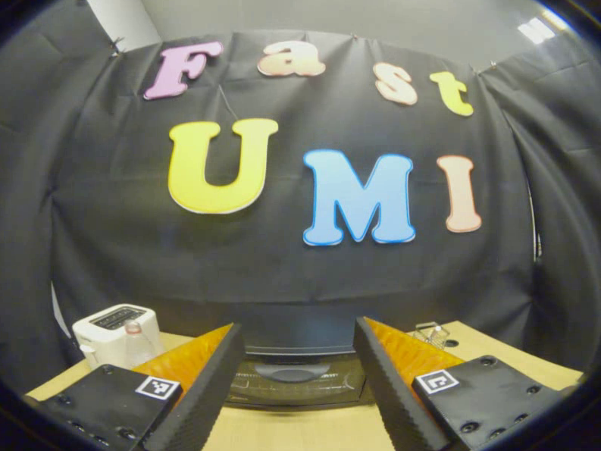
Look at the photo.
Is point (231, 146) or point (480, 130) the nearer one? Point (231, 146)
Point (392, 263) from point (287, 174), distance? 46.0 cm
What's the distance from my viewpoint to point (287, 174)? 72.5 cm
